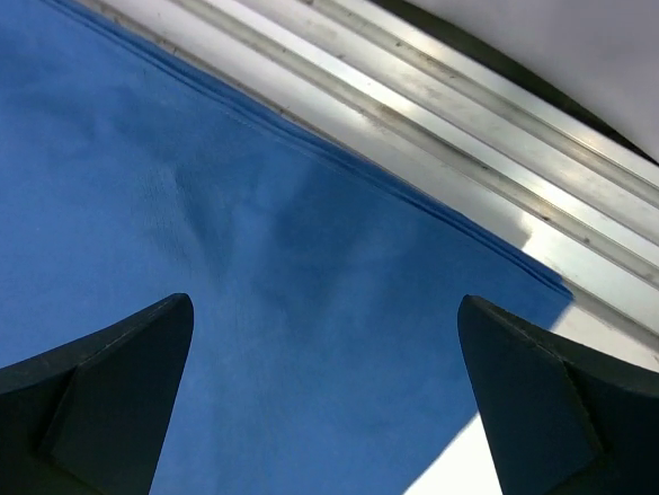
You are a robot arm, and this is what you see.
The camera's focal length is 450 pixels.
the surface at (399,32) depth from viewpoint (m) = 0.251
the surface at (304,20) depth from viewpoint (m) = 0.251
the surface at (629,465) depth from viewpoint (m) = 0.064
the surface at (237,82) depth from viewpoint (m) = 0.250
the surface at (32,166) depth from viewpoint (m) = 0.211
the surface at (478,10) depth from viewpoint (m) = 0.231
